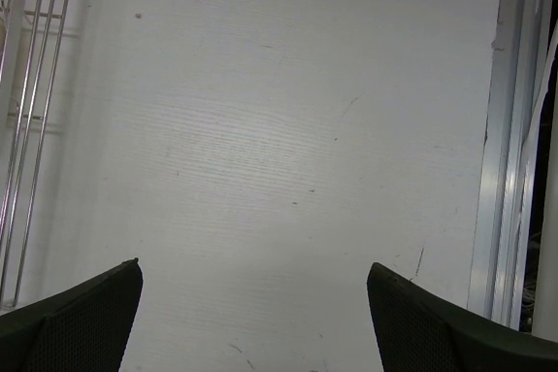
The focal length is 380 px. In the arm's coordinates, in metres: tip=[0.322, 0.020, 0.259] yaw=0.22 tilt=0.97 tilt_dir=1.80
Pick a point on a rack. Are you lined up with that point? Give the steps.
Rack: pixel (11, 116)
Where the gripper would land, going straight down: (267, 265)
Offset right in the image ~ -0.277 m
Offset up in the image ~ 0.157 m
Image right, in the arm's axes = (cos(yaw), sin(yaw)) = (cos(0.22), sin(0.22)) = (0.976, 0.218)
Image up, in the arm's axes = (-sin(yaw), cos(yaw)) = (-0.218, 0.976)
Move = offset right * image right + offset up * image up = -0.277 * (0.976, 0.218) + 0.157 * (-0.218, 0.976) = (-0.305, 0.093) m
Target = tip + move = (0.322, 0.020) + (-0.305, 0.093) = (0.017, 0.113) m
Length of the move = sqrt((-0.305)**2 + 0.093**2) = 0.319 m
Lined up (within 0.02 m)? 0.319 >= 0.02, so no
